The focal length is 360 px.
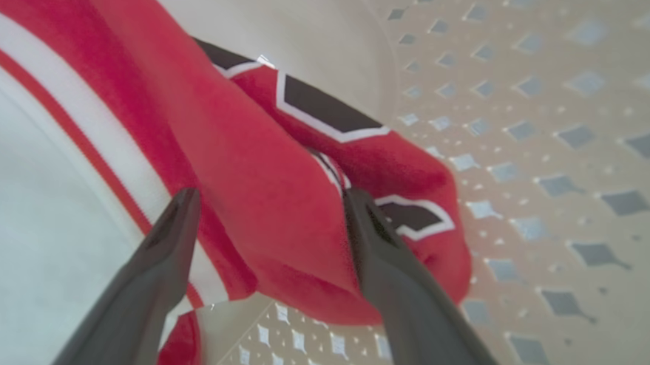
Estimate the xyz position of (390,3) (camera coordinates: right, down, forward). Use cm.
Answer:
(2.3, -6.5, 13.0)

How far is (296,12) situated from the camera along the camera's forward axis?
160mm

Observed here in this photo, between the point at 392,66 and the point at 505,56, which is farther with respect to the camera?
the point at 392,66

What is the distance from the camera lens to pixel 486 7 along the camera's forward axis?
10.4 cm

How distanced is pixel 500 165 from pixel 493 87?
23mm

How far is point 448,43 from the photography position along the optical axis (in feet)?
0.390

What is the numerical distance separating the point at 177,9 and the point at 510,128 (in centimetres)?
15.0

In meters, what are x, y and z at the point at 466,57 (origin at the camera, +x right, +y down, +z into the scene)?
(0.044, -0.039, 0.115)

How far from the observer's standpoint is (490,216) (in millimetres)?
103

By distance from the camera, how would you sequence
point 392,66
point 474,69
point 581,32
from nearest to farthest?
point 581,32 → point 474,69 → point 392,66

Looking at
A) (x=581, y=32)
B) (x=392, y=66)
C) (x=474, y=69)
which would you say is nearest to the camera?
(x=581, y=32)

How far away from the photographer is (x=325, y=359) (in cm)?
11.9

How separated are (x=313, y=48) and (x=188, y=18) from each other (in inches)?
2.47

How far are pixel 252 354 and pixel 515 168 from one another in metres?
0.113

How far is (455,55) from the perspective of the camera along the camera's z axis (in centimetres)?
11.8

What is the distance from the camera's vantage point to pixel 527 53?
100 mm

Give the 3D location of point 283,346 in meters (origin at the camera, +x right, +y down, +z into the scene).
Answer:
(-0.015, 0.061, 0.132)

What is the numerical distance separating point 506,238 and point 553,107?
0.035 m

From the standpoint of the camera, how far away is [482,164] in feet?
0.359

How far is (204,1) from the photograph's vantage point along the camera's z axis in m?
0.162

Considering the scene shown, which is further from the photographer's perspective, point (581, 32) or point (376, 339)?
point (376, 339)

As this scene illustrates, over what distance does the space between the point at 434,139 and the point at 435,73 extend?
23 mm
